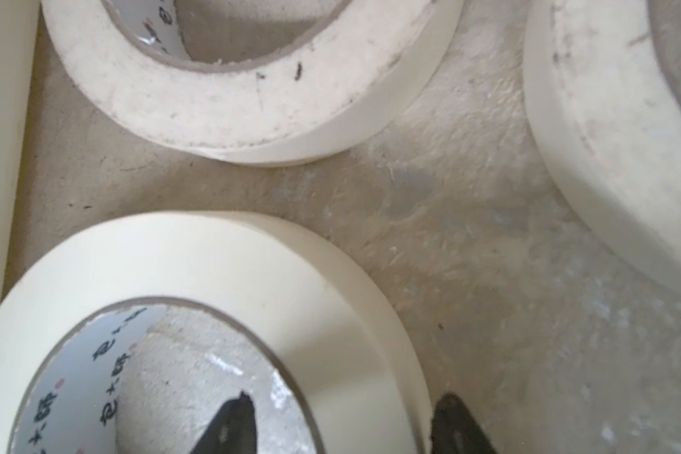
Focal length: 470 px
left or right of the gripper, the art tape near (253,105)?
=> left
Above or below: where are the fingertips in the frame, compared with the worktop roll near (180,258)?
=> below
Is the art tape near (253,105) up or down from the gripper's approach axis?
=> up
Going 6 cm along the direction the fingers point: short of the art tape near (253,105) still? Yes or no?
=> no
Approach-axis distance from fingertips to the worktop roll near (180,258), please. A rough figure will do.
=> 2 cm
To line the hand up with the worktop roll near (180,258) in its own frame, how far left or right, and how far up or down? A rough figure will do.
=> 4 cm to the left, 2 cm up
